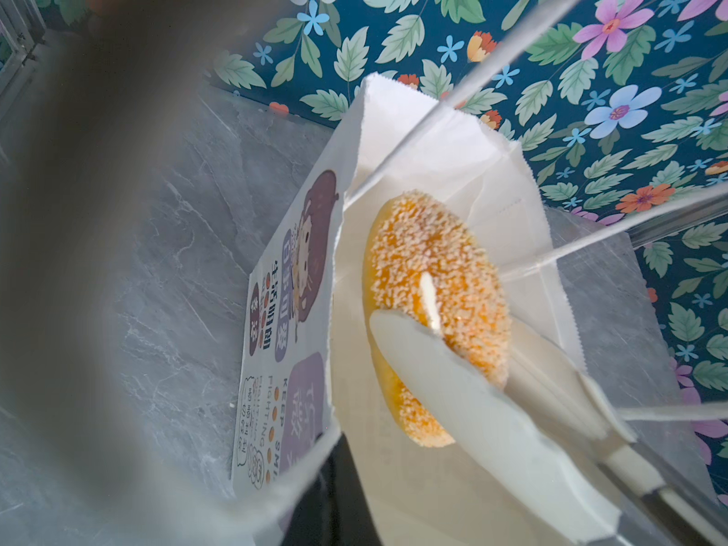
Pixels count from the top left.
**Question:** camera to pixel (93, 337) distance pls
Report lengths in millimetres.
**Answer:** 280 mm

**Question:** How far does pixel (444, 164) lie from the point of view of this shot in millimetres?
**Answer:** 199 mm

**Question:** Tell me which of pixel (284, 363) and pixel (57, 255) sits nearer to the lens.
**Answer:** Pixel (284, 363)

